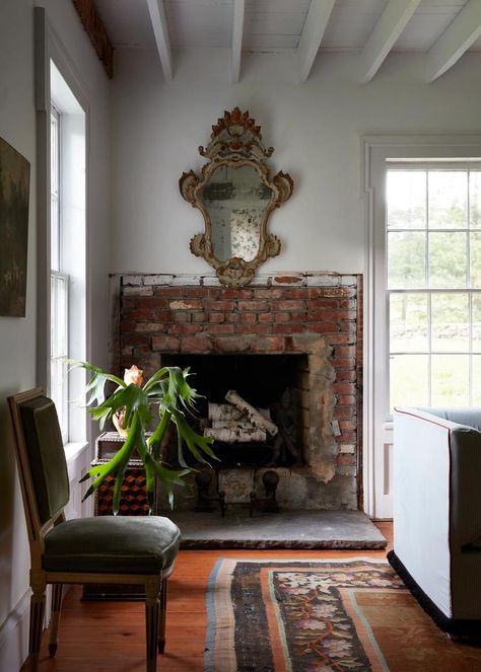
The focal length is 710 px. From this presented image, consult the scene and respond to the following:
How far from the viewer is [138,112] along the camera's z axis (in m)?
4.77

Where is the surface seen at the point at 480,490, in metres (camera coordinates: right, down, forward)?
(1.00, 0.64, 2.96)

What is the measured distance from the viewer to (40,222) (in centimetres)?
297

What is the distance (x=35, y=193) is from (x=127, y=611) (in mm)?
1909

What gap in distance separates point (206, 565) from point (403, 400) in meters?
1.83

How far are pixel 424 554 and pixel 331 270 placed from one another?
6.96 feet

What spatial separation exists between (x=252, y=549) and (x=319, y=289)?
1.75 metres

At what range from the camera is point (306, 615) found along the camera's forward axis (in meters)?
3.15

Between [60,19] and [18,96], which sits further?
[60,19]

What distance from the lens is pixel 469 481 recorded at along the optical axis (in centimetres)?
295

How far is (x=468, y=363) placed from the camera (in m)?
4.87

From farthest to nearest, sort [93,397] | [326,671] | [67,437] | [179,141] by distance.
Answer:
[179,141], [67,437], [93,397], [326,671]

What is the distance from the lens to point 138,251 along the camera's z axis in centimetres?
477

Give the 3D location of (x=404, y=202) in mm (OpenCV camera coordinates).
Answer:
(1131, -924, 4891)

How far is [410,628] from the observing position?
3029 mm

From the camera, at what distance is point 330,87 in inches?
189

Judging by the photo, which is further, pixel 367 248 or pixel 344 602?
pixel 367 248

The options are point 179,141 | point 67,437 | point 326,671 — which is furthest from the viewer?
point 179,141

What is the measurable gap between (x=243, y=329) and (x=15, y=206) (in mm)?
2407

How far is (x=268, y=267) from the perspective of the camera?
4777mm

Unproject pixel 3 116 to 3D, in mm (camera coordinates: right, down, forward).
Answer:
(-836, -777, 2502)

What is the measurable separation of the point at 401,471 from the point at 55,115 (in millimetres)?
2623

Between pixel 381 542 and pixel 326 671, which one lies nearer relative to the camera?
pixel 326 671
